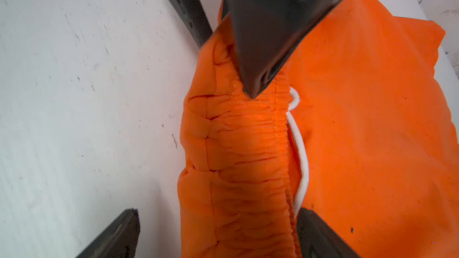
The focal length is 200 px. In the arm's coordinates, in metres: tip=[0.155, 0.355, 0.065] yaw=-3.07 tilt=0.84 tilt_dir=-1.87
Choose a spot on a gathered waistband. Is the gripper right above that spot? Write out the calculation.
Gathered waistband: at (249, 160)
Where the gripper would land: (201, 213)
Gap right in the image ≈ 0.020 m
Gap up in the image ≈ 0.027 m
Image right, in the arm's axes = (cos(yaw), sin(yaw)) = (cos(-3.07), sin(-3.07)) = (-0.997, -0.072)
Image up, in the arm's axes = (-sin(yaw), cos(yaw)) = (0.072, -0.997)
Move = gap right × image right + gap up × image up = 0.020 × (-0.997, -0.072) + 0.027 × (0.072, -0.997) = (-0.018, -0.028) m
Target = tip + move = (0.155, 0.355) + (-0.018, -0.028) = (0.137, 0.327) m
Distance to move = √((-0.018)² + (-0.028)²) = 0.033 m
Lined up (within 0.02 m)? 0.033 ≥ 0.02, so no
